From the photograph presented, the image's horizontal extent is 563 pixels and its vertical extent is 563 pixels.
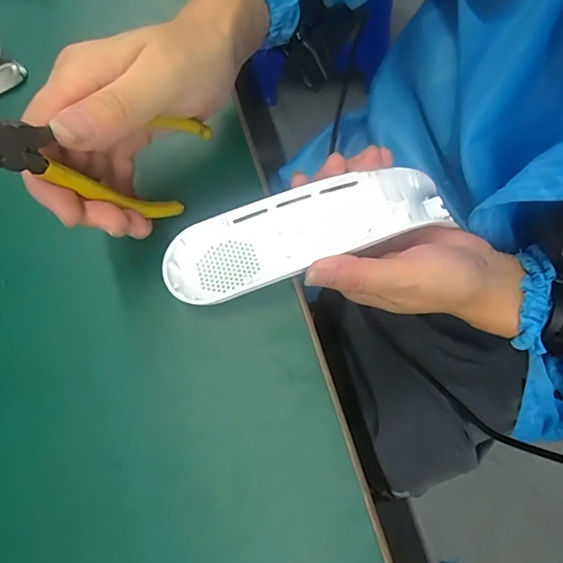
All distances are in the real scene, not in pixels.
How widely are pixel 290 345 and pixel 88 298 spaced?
13.1 centimetres

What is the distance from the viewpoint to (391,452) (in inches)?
17.54

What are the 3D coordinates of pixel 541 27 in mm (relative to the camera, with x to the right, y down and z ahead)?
(127, -124, 217)

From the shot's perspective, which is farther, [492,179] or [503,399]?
[503,399]

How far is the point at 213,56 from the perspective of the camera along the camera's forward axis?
0.749 feet

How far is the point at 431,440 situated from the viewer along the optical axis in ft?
1.429

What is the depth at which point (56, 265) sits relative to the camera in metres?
0.306

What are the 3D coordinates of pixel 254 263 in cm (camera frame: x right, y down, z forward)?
(-1.6, -1.2, 29.2)

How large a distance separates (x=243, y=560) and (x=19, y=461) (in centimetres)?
13.5

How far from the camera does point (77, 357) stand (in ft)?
0.966

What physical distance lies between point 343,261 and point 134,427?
0.151m

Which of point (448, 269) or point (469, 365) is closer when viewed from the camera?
point (448, 269)

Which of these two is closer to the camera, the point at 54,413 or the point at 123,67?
the point at 123,67

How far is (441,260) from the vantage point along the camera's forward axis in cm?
26.4

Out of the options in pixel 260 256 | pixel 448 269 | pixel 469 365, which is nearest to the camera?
pixel 448 269

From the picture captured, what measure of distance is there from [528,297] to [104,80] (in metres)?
0.259

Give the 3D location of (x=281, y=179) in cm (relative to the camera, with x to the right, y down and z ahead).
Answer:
(0.1, -12.0, 54.3)

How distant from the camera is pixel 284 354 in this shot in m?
0.279

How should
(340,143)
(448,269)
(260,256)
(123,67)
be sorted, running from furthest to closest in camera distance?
(340,143), (260,256), (448,269), (123,67)

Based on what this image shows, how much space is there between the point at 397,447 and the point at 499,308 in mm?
214

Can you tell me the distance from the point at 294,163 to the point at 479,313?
317 millimetres

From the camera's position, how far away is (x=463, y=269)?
26.2cm

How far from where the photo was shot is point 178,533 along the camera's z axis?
0.260 meters
